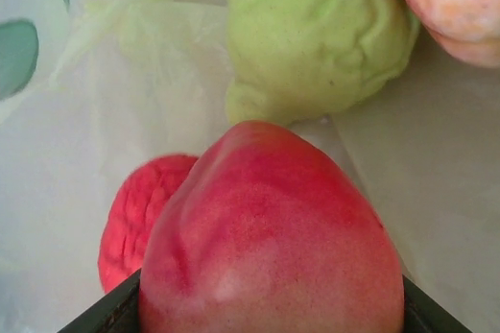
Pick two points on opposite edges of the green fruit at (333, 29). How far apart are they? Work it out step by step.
Physical size ~ 5.8 cm
Edge pixels: (226, 29), (418, 29)
Size in the image = 418 - 226 = 192 px
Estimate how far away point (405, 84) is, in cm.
13.7
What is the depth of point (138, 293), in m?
0.084
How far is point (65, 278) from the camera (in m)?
0.253
